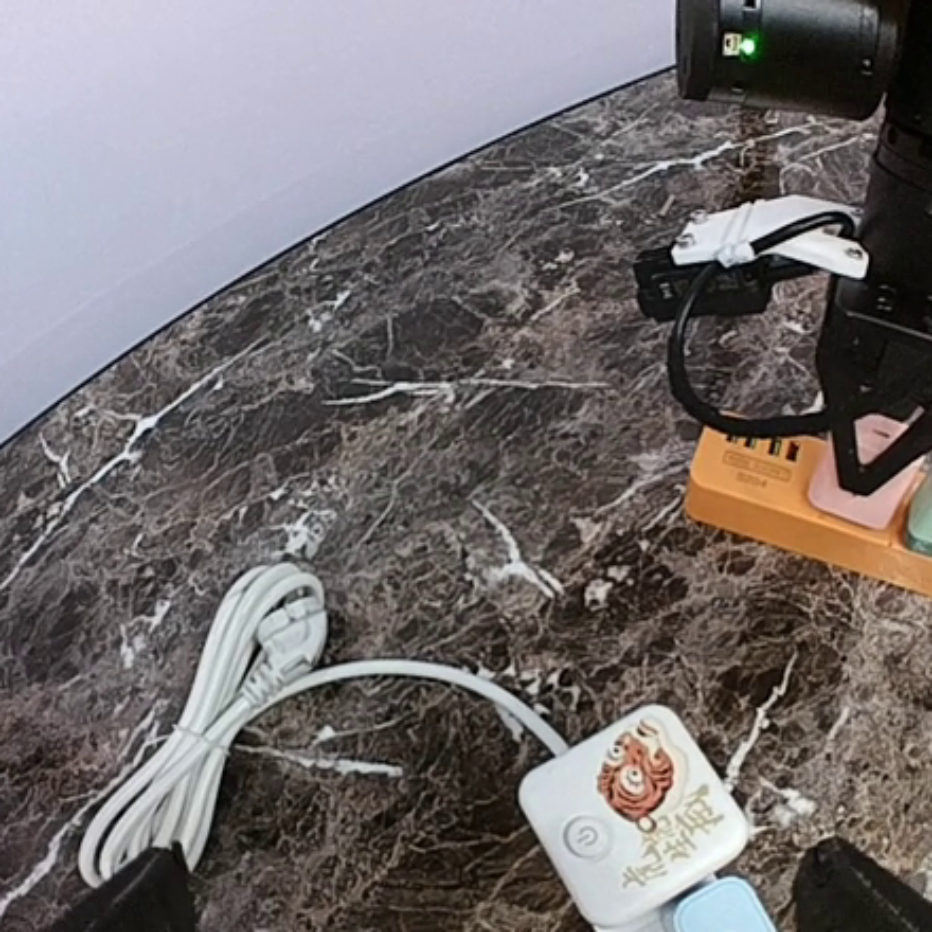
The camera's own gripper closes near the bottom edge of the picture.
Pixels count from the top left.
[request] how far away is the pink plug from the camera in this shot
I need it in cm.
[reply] 28.9 centimetres
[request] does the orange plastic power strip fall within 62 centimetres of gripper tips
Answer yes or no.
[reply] yes
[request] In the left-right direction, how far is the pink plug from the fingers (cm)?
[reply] 17.4 centimetres right
